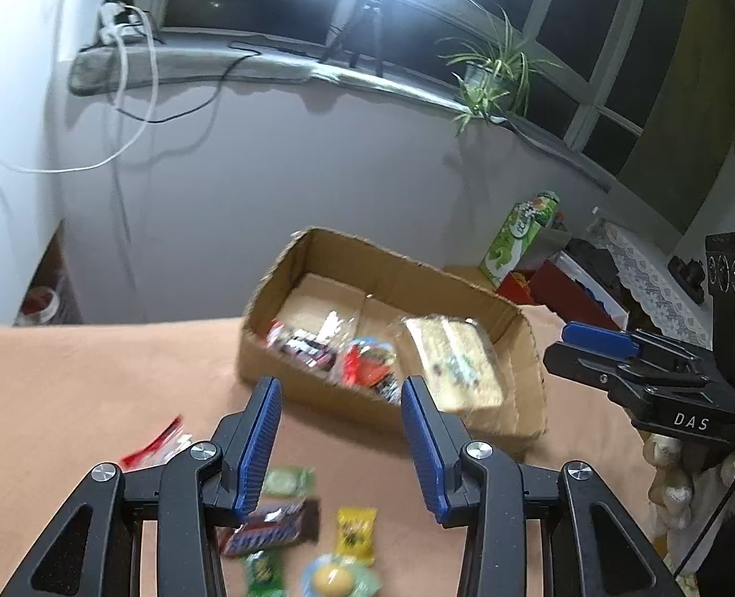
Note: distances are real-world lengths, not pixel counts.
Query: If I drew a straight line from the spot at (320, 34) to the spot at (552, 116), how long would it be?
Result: approximately 140 cm
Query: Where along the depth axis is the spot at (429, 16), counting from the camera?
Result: approximately 107 cm
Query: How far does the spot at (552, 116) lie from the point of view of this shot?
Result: approximately 163 cm
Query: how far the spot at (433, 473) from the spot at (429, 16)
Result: approximately 158 cm
